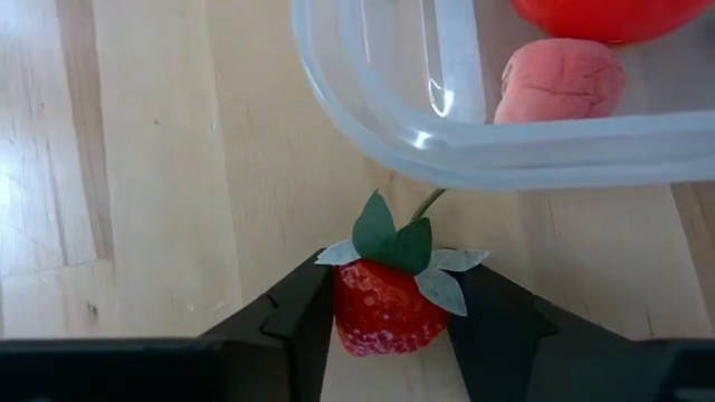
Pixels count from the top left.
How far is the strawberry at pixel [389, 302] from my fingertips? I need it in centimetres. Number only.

2.6

